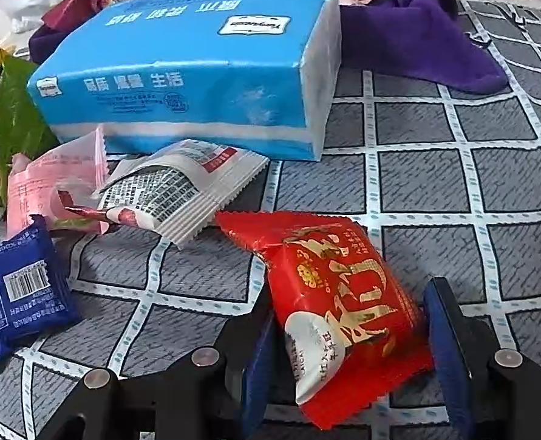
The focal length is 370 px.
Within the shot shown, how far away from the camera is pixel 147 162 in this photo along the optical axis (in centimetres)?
14.5

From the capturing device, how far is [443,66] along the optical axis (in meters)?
0.178

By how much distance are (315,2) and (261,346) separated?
0.139 metres

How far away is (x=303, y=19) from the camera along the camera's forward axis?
5.31 inches

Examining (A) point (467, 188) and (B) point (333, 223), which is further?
(A) point (467, 188)

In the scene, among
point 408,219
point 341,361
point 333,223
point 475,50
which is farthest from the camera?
point 475,50

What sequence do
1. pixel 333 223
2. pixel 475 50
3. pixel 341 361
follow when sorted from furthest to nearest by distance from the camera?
pixel 475 50
pixel 333 223
pixel 341 361

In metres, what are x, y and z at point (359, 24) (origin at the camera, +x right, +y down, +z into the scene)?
(0.045, -0.108, 0.182)

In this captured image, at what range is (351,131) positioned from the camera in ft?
0.569

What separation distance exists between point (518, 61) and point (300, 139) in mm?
163

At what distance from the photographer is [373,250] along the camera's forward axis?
110 mm

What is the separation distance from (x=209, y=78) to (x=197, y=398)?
0.359 ft

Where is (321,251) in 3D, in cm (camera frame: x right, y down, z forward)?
(1.4, 0.9, 10.5)

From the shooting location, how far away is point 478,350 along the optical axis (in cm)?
7.3

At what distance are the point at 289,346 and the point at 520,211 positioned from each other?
107 millimetres

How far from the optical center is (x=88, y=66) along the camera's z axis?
0.149 metres

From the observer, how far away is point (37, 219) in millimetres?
150

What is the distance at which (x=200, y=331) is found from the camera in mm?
125

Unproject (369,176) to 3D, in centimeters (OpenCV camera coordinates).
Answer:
(4.1, -1.8, 15.3)

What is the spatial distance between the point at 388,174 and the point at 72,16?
264 millimetres

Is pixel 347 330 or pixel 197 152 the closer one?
pixel 347 330

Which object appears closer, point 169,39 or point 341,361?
point 341,361

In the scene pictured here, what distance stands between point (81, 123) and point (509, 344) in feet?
0.698
